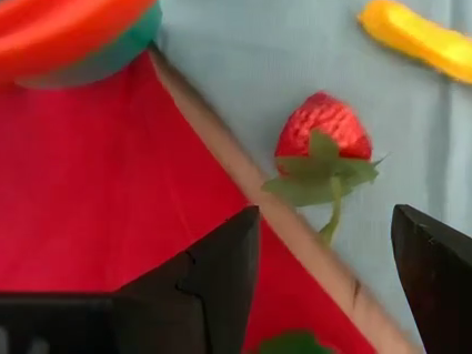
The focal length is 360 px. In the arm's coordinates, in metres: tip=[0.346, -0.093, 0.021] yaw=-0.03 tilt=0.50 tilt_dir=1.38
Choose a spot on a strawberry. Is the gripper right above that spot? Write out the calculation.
Strawberry: at (323, 147)
Spot straight below the gripper: (306, 219)
Gap right in the image: about 0.001 m
Gap up in the image: about 0.022 m
Image right, in the arm's axes = (cos(yaw), sin(yaw)) = (cos(-0.03), sin(-0.03)) = (1.000, -0.030)
Image up, in the arm's axes = (-sin(yaw), cos(yaw)) = (0.030, 1.000)
Move = gap right * image right + gap up * image up = 0.001 * (1.000, -0.030) + 0.022 * (0.030, 1.000) = (0.002, 0.022) m
Goal = tip + move = (0.346, -0.093) + (0.002, 0.022) = (0.348, -0.071) m
Distance to move = sqrt(0.002^2 + 0.022^2) = 0.022 m
Lined up (within 0.02 m)? 0.022 >= 0.02, so no
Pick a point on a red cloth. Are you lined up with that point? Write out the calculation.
Red cloth: at (79, 186)
Spot straight below the gripper: (306, 219)
Gap right in the image: about -0.081 m
Gap up in the image: about 0.012 m
Image right, in the arm's axes = (cos(yaw), sin(yaw)) = (cos(-0.03), sin(-0.03)) = (1.000, -0.030)
Image up, in the arm's axes = (-sin(yaw), cos(yaw)) = (0.030, 1.000)
Move = gap right * image right + gap up * image up = -0.081 * (1.000, -0.030) + 0.012 * (0.030, 1.000) = (-0.081, 0.014) m
Goal = tip + move = (0.346, -0.093) + (-0.081, 0.014) = (0.265, -0.079) m
Distance to move = sqrt((-0.081)^2 + 0.014^2) = 0.082 m
Lined up (within 0.02 m)? 0.082 >= 0.02, so no
